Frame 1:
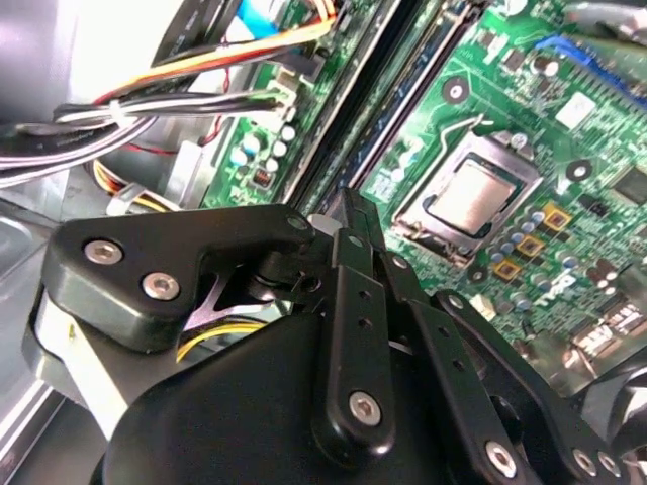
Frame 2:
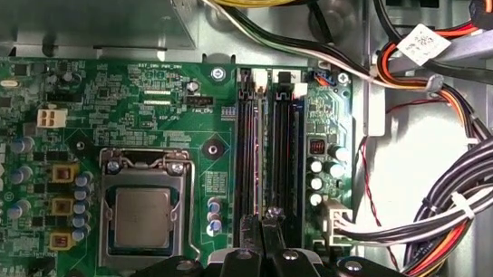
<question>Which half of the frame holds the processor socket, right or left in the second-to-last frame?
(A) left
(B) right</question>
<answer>(B) right</answer>
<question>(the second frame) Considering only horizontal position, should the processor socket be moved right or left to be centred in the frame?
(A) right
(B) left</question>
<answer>(A) right</answer>
